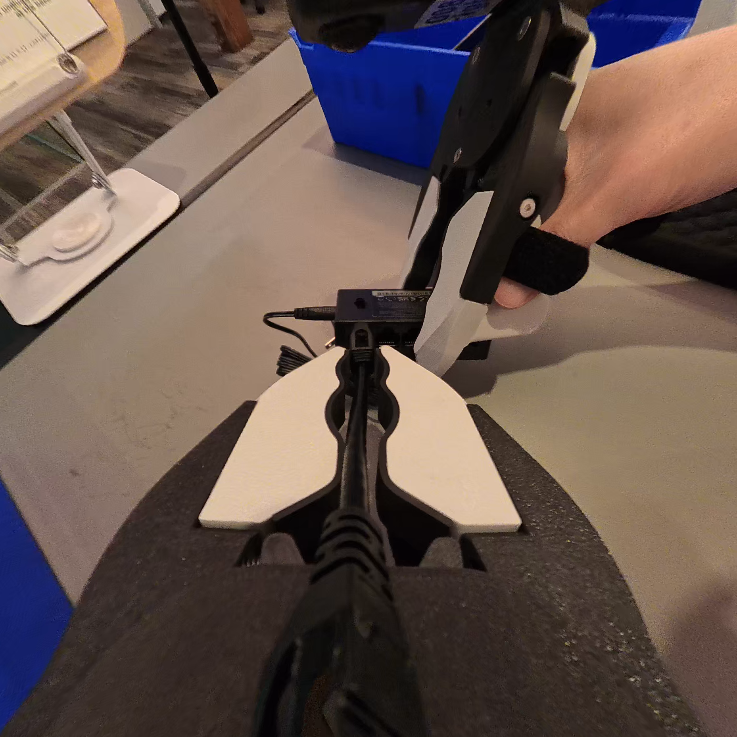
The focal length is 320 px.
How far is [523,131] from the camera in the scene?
11.0cm

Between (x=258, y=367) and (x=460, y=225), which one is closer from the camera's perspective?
(x=460, y=225)

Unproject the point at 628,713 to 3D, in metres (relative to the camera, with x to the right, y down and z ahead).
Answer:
(0.032, 0.042, 0.039)

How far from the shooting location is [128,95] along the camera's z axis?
236.7cm

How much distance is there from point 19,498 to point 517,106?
0.411m

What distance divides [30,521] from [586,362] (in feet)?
1.411

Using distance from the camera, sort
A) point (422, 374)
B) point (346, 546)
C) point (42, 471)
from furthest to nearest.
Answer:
1. point (42, 471)
2. point (422, 374)
3. point (346, 546)

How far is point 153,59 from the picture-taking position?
8.440ft

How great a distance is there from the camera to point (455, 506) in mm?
67

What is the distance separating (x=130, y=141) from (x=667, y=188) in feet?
9.499

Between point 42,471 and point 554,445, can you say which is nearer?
point 554,445

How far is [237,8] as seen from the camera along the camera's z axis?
2199mm

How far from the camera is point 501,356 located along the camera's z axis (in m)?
0.236

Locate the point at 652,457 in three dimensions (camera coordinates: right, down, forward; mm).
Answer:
(169, 53, 191)

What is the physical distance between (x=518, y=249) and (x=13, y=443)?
41.8 cm

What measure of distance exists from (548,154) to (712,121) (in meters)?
0.062

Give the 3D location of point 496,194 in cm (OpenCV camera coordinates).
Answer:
(4.7, -6.4, 11.9)

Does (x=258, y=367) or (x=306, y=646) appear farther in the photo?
(x=258, y=367)

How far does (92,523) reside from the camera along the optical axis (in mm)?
234

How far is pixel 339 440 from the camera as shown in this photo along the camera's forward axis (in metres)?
0.082

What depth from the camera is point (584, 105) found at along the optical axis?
0.129m

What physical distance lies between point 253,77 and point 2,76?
0.363m

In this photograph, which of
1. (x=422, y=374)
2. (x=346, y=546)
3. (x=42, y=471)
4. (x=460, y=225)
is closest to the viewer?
(x=346, y=546)
